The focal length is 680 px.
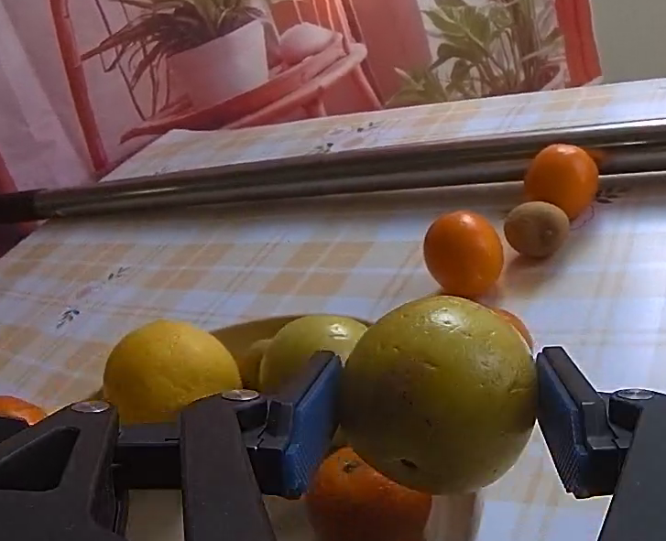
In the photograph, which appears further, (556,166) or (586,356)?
(556,166)

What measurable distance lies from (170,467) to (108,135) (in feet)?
2.643

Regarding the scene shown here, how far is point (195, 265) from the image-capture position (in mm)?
433

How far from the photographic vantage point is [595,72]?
120.1cm

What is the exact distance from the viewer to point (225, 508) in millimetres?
72

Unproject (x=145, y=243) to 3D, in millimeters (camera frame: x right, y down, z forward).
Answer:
(-139, -18, 492)

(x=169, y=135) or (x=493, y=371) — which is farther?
(x=169, y=135)

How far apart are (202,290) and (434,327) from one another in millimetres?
290

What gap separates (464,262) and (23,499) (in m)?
0.236

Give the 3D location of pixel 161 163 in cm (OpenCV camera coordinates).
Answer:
(-17.2, -10.2, 66.0)

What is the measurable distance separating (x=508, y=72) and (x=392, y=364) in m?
1.067

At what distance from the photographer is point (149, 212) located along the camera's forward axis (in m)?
0.540

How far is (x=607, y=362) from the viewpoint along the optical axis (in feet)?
0.767

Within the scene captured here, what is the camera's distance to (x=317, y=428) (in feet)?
0.368

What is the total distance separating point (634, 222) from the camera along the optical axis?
0.975 feet

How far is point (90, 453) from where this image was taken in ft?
0.268

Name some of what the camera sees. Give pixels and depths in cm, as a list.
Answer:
- long metal pole (653, 145): 31.0 cm
- yellow-green round fruit (439, 393): 11.8 cm
- kiwi (537, 228): 29.4 cm

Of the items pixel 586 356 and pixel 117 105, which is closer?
pixel 586 356
